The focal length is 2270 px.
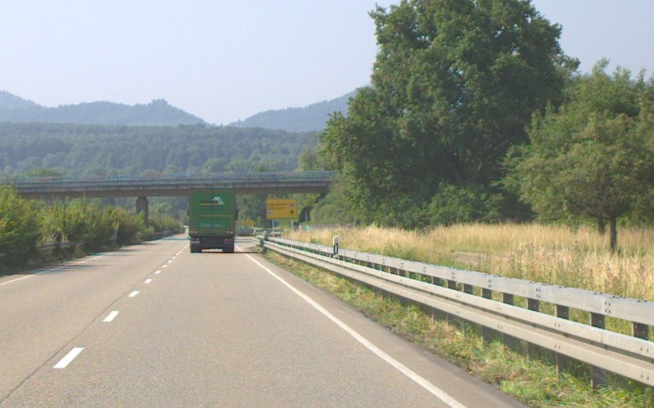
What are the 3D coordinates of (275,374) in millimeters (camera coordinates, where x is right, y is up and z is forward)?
(-523, -1720, 22963)

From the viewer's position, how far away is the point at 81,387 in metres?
20.7

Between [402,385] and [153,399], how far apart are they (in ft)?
10.0

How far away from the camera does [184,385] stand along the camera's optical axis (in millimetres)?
21132

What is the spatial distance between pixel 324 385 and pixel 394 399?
4.97 ft

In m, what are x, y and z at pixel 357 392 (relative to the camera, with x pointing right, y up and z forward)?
(0.28, -1.69, 20.41)

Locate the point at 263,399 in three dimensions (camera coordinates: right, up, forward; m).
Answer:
(-0.55, -1.67, 19.52)

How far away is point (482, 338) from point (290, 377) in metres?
7.85

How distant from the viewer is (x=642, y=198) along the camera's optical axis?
77.7 meters

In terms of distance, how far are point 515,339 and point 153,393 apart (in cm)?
743

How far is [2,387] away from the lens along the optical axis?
20580 mm

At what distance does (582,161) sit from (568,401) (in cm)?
5810

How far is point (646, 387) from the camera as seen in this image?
58.4ft

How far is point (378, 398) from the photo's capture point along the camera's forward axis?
65.4ft

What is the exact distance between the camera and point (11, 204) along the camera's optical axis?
72.8 m

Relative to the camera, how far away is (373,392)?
20.4 meters

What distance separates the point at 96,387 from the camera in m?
20.7
